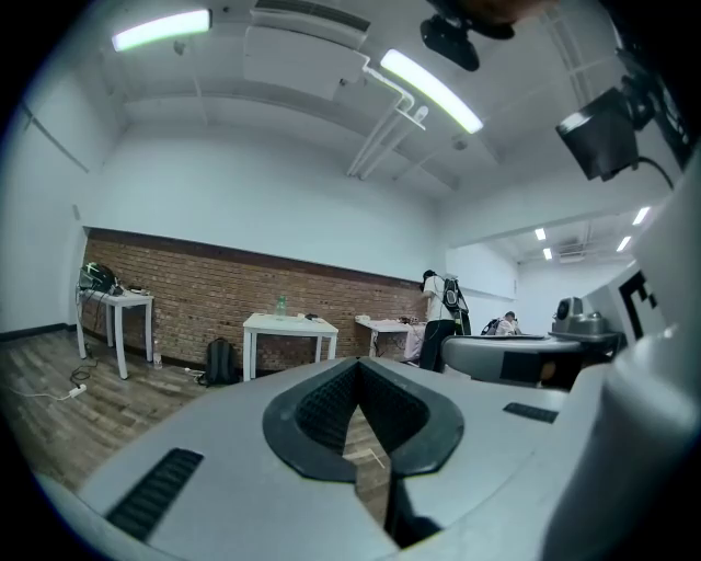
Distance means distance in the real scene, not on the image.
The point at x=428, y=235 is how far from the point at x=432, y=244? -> 0.18 m
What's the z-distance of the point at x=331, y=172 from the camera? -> 1.94 m
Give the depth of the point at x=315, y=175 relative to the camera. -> 1.86 m
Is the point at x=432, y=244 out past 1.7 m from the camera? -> Yes
